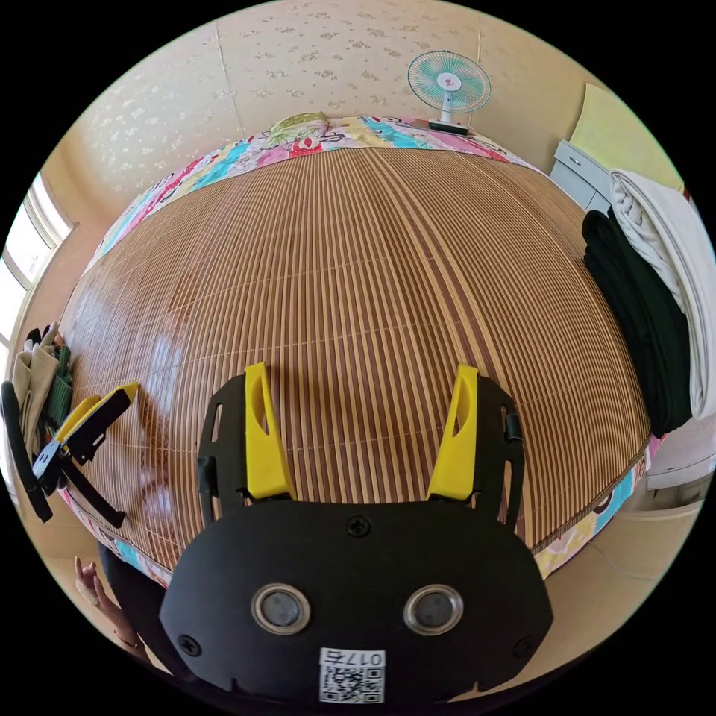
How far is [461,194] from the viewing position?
12.59 inches

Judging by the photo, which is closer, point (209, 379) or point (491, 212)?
point (209, 379)

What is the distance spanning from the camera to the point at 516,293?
0.22 meters

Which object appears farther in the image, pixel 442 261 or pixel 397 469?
pixel 442 261

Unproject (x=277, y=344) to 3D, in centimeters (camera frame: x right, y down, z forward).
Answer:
(-8.4, -2.2, 20.3)

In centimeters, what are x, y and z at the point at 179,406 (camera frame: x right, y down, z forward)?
(-20.0, 4.6, 17.9)

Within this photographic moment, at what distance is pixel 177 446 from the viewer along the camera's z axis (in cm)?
16.3

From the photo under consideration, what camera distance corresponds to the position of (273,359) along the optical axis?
0.20 meters

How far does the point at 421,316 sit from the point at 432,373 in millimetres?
63

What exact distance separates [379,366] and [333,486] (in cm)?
11.2

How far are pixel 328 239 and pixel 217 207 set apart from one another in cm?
37.3

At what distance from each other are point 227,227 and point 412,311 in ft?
1.25

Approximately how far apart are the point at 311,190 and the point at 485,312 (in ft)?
1.33

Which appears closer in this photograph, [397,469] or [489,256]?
[397,469]

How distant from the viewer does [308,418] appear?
0.574 ft

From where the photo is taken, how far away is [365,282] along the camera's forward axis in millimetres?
231

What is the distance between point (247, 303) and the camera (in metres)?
0.23

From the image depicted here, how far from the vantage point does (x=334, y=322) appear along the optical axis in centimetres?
21.1

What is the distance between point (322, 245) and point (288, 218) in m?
0.12

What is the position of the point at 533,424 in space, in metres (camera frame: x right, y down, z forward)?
(0.174, 0.059, 0.163)

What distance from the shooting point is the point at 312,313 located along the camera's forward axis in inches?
8.50
